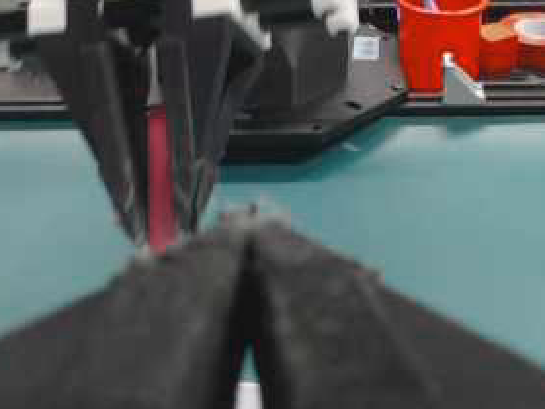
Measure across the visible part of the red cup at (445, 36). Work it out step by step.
Real span ≈ 5.0 cm
Edge pixels: (401, 36), (479, 36)
Span in the image = 479 - 401 = 78 px
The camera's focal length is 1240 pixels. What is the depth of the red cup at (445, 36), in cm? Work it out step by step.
Depth = focal length × real span / span in the image = 1240 × 5.0 / 78 = 79.5 cm
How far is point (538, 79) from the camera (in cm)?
83.2
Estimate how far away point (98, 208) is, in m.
0.688
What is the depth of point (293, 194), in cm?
70.2
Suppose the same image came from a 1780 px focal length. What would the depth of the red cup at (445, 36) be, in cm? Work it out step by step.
Depth = focal length × real span / span in the image = 1780 × 5.0 / 78 = 114.1 cm
